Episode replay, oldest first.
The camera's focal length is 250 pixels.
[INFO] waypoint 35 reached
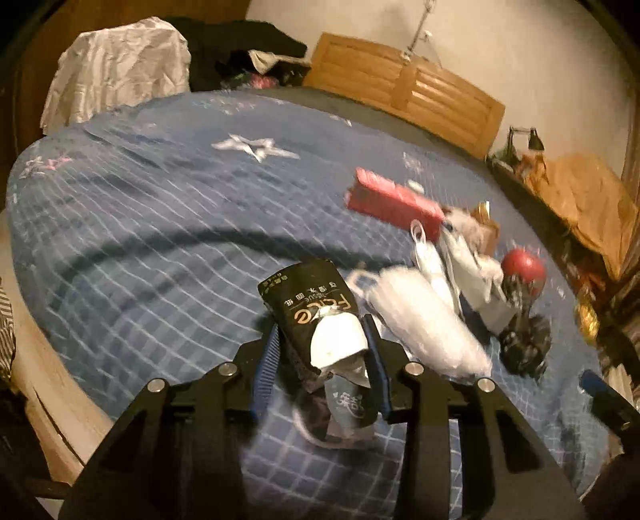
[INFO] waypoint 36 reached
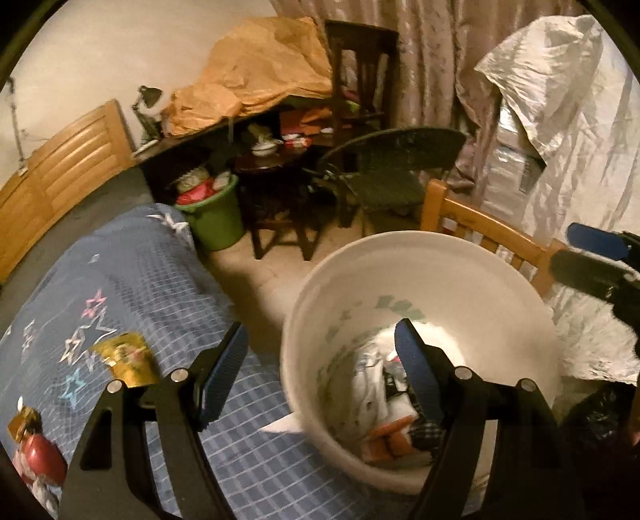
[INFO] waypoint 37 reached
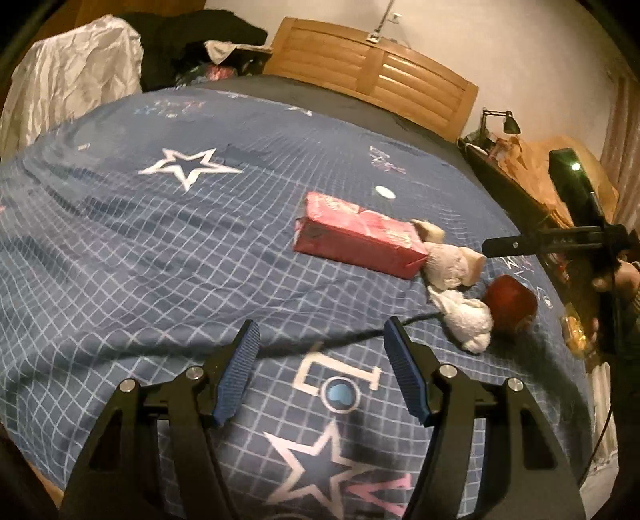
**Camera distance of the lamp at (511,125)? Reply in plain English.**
Estimated at 39.7 inches.

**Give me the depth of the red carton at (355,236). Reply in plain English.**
8.7 inches or so.

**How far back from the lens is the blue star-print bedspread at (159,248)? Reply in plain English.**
Somewhere near 6.9 inches.

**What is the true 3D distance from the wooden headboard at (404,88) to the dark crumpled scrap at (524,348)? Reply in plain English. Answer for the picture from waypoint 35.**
About 73.2 inches apart.

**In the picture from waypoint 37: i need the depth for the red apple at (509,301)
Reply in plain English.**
The depth is 8.7 inches.

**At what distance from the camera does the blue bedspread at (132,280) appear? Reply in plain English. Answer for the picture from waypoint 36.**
Approximately 11.9 inches.

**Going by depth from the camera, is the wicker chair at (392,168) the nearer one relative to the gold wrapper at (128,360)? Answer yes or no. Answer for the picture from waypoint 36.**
no

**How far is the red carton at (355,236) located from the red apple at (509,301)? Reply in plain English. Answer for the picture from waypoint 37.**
Roughly 7.8 inches.

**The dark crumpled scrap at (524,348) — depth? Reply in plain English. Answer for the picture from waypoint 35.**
Its depth is about 6.3 inches.

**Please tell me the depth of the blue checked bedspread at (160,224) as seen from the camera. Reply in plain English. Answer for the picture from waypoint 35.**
Roughly 5.9 inches from the viewpoint.

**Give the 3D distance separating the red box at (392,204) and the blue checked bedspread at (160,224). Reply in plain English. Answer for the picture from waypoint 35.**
9.6 inches or so.

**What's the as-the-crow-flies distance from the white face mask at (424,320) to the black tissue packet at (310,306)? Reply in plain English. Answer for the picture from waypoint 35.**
3.8 inches

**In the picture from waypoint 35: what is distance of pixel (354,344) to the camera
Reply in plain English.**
3.5 inches, roughly.

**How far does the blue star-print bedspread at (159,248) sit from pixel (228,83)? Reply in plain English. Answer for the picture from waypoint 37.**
roughly 48.5 inches

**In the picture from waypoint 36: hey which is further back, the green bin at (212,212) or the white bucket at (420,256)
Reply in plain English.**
The green bin is the more distant one.

